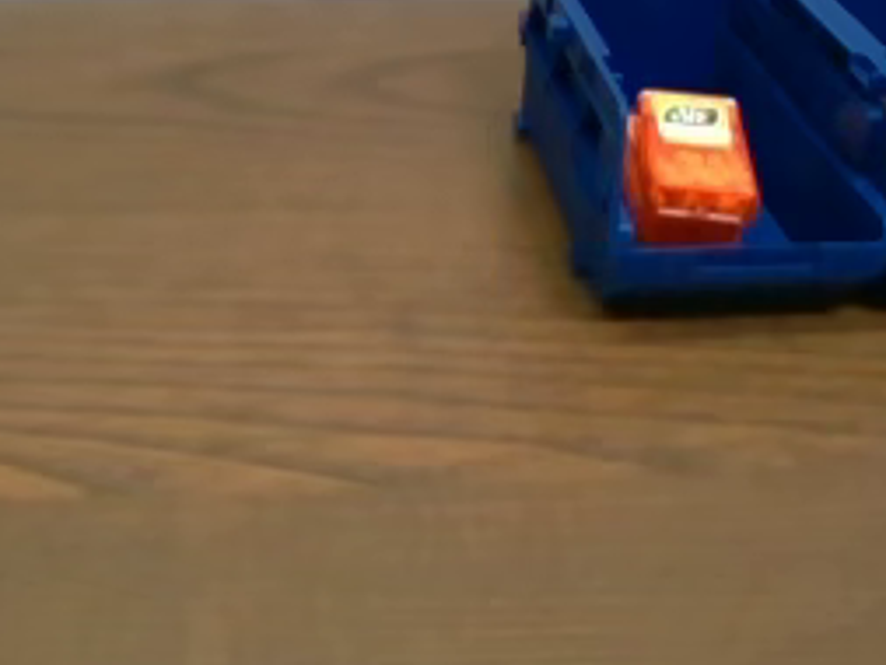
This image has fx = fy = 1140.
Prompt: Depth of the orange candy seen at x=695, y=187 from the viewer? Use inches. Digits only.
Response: 14.9

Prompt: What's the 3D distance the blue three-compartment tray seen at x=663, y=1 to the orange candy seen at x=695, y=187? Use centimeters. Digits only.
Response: 12.8

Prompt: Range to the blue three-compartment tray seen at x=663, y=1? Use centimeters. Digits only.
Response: 47.8

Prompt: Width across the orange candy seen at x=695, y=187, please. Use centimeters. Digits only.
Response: 4.1

